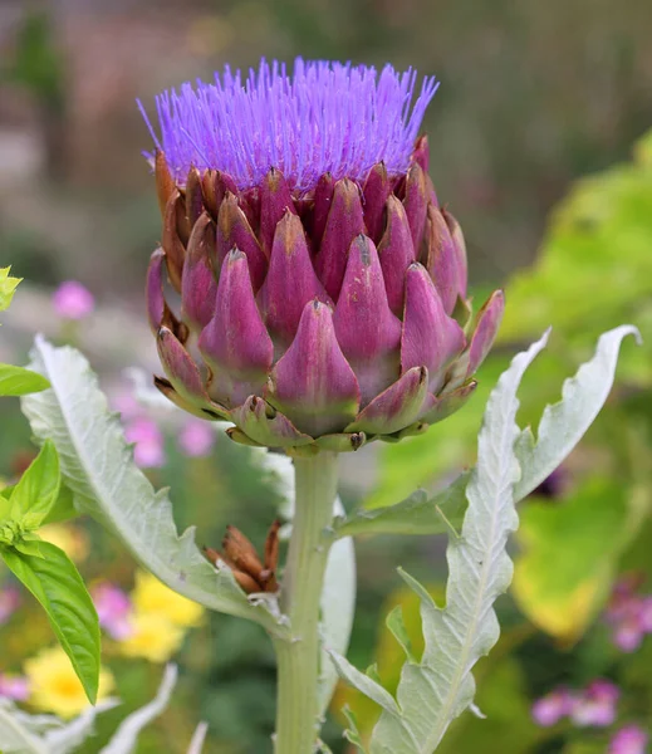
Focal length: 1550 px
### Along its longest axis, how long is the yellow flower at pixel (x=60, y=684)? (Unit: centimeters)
In the real world, the longest dimension of the yellow flower at pixel (x=60, y=684) is about 3.9 cm.

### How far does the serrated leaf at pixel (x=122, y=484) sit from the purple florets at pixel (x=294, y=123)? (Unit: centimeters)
The purple florets at pixel (x=294, y=123) and the serrated leaf at pixel (x=122, y=484) sit about 12.9 cm from each other.

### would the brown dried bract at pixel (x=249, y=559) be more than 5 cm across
No

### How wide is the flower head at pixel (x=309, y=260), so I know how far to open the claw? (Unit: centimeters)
Measured across, the flower head at pixel (x=309, y=260) comes to 11.9 cm.

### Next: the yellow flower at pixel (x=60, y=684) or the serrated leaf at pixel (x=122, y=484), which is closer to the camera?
In this photo, of the yellow flower at pixel (x=60, y=684) and the serrated leaf at pixel (x=122, y=484), the one closer to the camera is the serrated leaf.

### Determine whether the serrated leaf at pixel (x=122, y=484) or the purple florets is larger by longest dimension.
By real-world size, the winner out of the serrated leaf at pixel (x=122, y=484) and the purple florets is the serrated leaf.

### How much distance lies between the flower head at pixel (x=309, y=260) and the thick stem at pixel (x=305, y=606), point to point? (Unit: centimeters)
The Euclidean distance from the flower head at pixel (x=309, y=260) to the thick stem at pixel (x=305, y=606) measures 12.5 cm.

